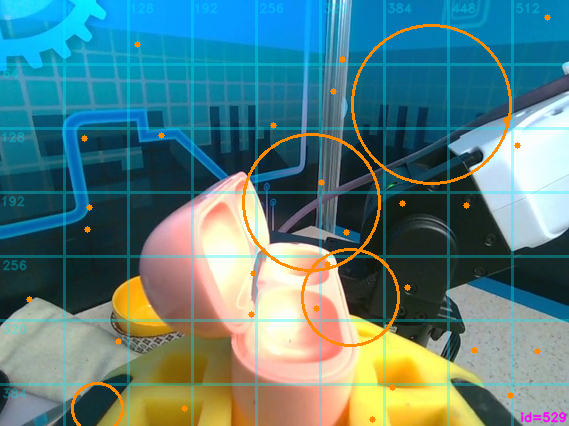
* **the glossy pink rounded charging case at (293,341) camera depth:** 2.4 inches
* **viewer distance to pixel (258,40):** 25.3 inches
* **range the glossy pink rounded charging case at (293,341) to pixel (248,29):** 26.2 inches
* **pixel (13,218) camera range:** 17.4 inches
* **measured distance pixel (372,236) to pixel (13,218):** 18.8 inches
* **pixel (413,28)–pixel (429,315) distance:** 25.6 inches
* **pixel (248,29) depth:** 24.4 inches
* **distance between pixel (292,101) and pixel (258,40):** 5.7 inches
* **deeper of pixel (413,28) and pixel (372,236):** pixel (413,28)
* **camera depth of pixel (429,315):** 6.9 inches
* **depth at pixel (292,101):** 29.2 inches
